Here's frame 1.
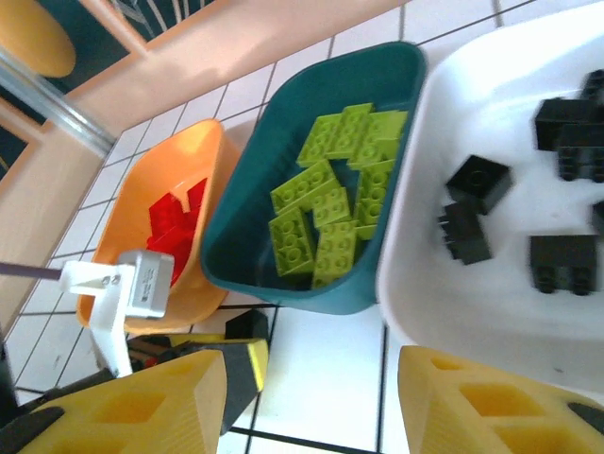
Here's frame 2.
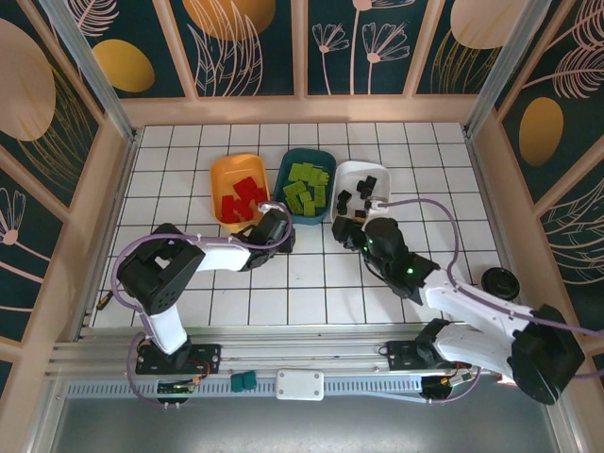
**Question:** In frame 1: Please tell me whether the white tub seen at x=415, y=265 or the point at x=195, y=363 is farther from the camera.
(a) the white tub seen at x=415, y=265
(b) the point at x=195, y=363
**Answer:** a

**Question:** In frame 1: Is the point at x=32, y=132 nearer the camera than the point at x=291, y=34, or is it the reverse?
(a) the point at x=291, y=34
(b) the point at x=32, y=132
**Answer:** a

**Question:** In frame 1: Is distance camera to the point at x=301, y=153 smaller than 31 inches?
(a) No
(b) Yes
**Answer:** b

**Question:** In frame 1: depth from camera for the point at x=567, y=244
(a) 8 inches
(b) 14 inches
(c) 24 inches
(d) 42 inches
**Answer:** a

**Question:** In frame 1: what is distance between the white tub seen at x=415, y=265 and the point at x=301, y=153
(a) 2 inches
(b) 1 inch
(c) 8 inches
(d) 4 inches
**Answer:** c

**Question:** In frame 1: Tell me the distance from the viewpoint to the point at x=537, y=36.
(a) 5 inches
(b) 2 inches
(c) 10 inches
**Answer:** c

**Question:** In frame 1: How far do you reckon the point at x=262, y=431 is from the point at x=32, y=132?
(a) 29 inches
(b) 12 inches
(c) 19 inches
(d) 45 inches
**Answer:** a

